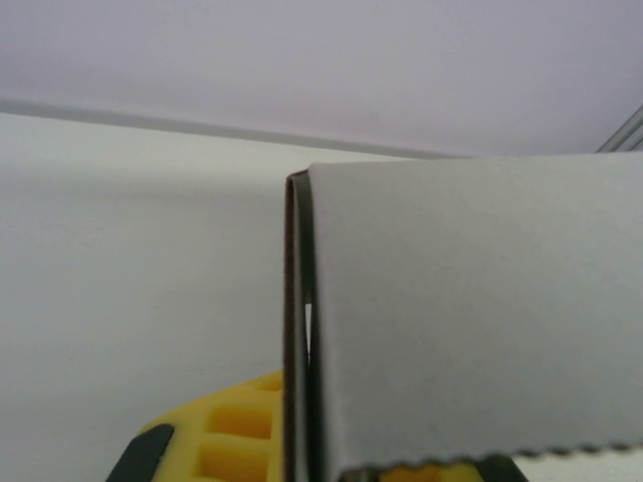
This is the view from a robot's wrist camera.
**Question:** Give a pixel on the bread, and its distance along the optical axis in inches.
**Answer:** Not found

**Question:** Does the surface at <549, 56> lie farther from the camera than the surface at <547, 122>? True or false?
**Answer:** False

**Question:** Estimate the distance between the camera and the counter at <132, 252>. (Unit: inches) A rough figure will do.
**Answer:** 13

